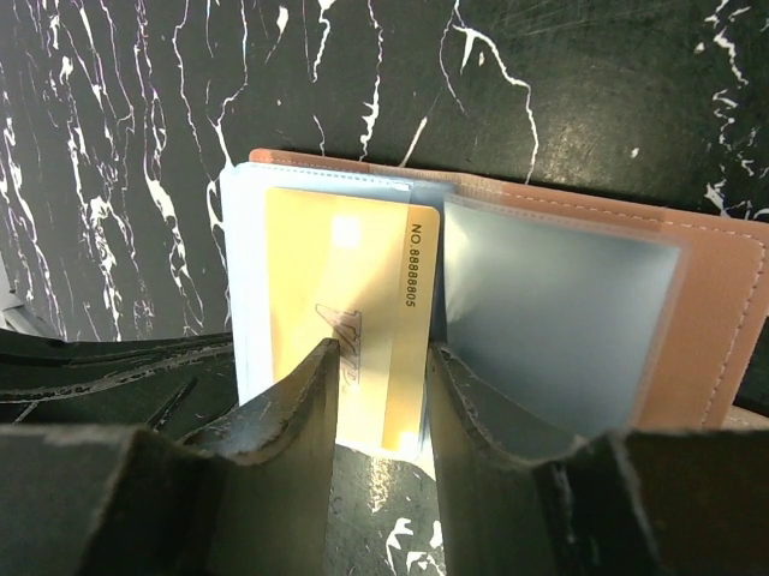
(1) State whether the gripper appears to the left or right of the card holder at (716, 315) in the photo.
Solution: left
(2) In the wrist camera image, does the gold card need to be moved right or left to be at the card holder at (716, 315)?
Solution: right
